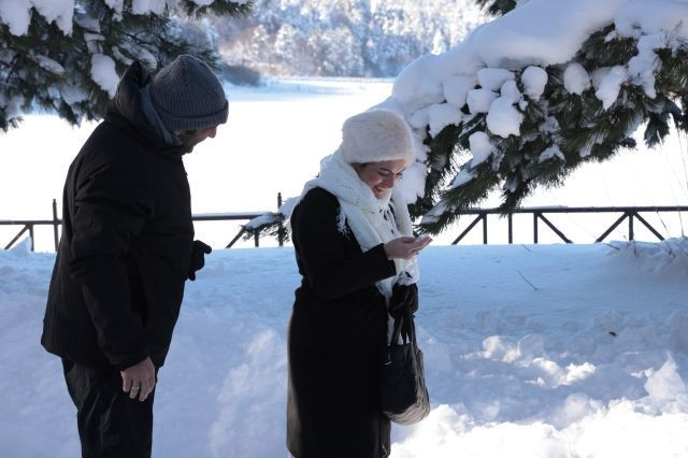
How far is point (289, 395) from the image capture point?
2.79 metres

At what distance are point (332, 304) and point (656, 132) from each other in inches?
200

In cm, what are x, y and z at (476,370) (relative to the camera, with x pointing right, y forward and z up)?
(73, 491, -78)

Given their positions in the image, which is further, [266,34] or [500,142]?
[266,34]

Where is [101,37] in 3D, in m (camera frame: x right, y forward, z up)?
(-1.70, 6.23, 1.35)

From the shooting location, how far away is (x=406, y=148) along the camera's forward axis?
2.62m

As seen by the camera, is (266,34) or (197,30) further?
(266,34)

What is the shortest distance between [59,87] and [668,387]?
5074mm

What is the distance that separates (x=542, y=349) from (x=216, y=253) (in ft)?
14.7

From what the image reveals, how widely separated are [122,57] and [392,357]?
14.7 ft

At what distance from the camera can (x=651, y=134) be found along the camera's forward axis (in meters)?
7.10

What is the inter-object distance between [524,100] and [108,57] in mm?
3104

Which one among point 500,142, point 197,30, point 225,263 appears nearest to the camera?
point 500,142

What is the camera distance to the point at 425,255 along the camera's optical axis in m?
8.75

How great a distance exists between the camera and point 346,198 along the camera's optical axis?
2.56 metres

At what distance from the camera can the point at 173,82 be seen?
2.44m

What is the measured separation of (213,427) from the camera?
447 cm

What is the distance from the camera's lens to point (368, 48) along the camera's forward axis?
255 ft

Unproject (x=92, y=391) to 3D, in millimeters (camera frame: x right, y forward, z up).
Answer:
(-686, 2428, -445)

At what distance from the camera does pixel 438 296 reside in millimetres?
6957

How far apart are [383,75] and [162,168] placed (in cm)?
7579

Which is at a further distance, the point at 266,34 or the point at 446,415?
the point at 266,34

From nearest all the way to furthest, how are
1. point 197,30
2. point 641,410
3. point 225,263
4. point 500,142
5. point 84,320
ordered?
point 84,320 < point 641,410 < point 500,142 < point 225,263 < point 197,30
